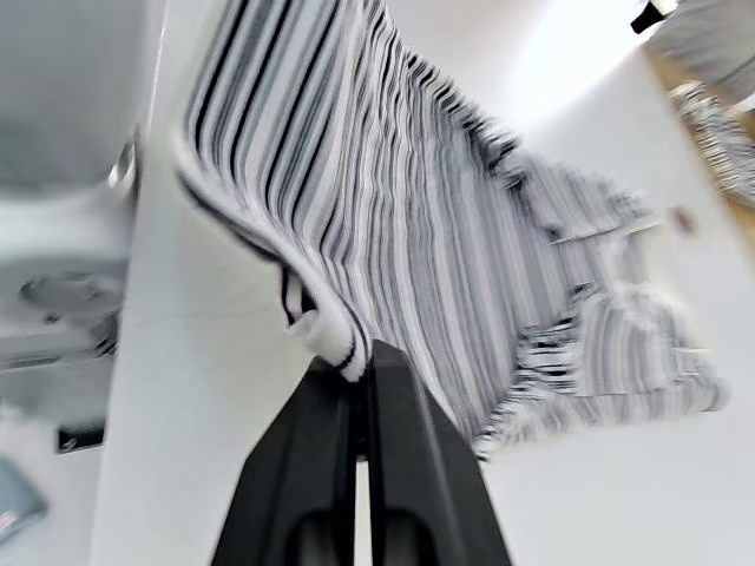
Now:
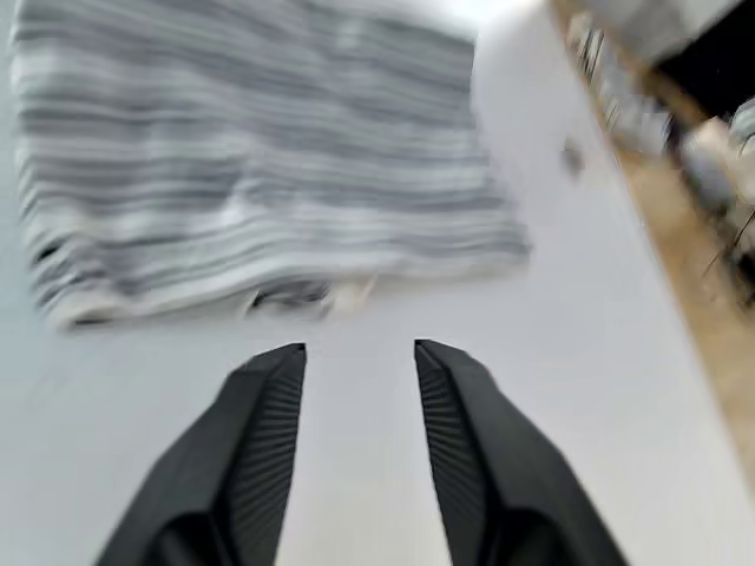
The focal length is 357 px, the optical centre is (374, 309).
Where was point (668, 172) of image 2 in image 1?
out of view
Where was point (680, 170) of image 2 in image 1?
out of view
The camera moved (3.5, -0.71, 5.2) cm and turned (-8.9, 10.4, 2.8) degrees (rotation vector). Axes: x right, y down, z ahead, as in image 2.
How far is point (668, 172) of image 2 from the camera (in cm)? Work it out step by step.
In image 1: out of view, so can't triangulate
Depth by eye ≈ 54.4 cm
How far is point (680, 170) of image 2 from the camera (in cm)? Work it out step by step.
In image 1: out of view, so can't triangulate
Depth by eye ≈ 57.5 cm
